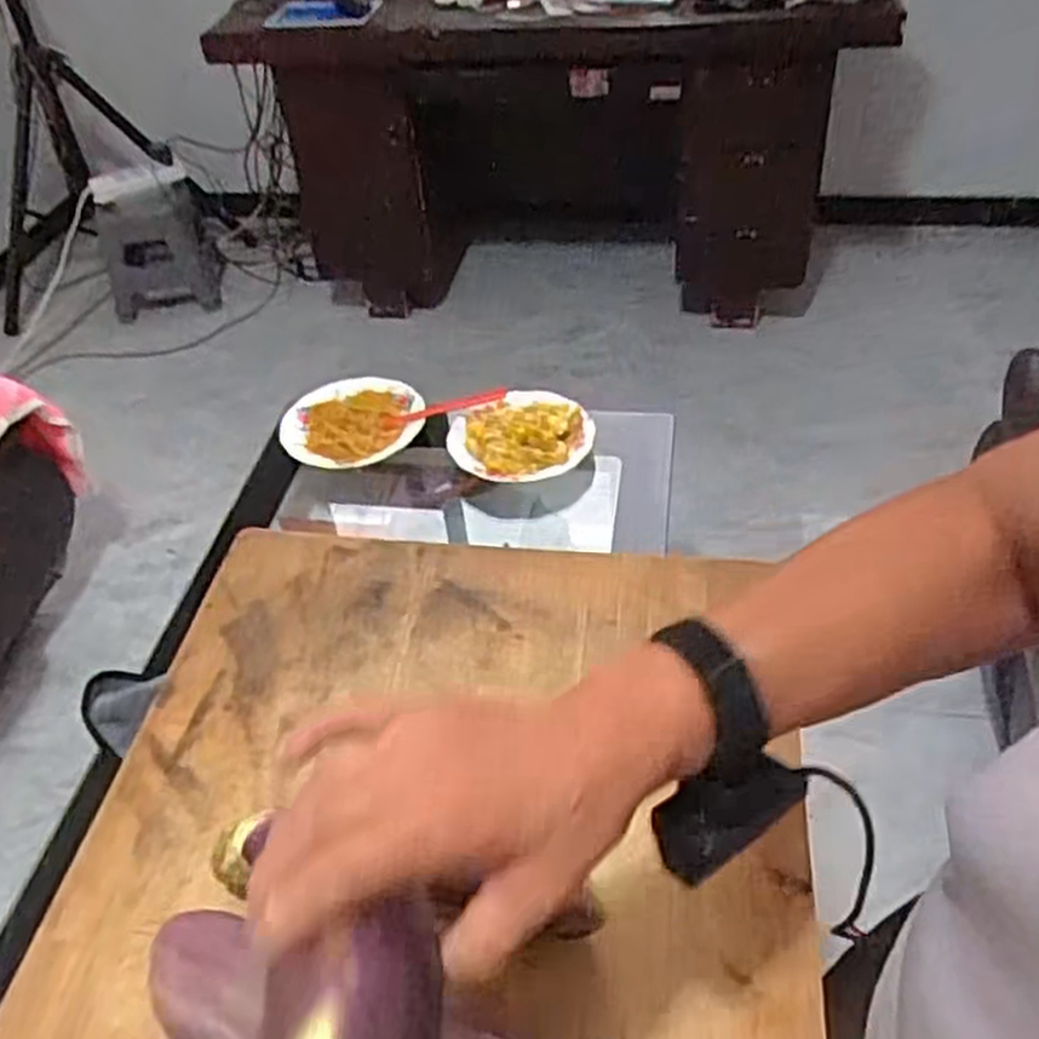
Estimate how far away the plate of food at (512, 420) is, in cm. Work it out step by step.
Edges: (445, 437), (595, 436)
Real span ≈ 20.8 cm
Span in the image = √((595 − 445)² + (437 − 436)²) = 150 px
Focal length ≈ 930 px
Distance from the camera = focal length × real span ÷ span in the image = 930 × 20.8 ÷ 150 = 129.0 cm
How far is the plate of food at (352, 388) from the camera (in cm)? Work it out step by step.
Edges: (278, 436), (424, 420)
Real span ≈ 21.5 cm
Span in the image = √((424 − 278)² + (436 − 420)²) = 147 px
Distance from the camera = focal length × real span ÷ span in the image = 930 × 21.5 ÷ 147 = 136.0 cm
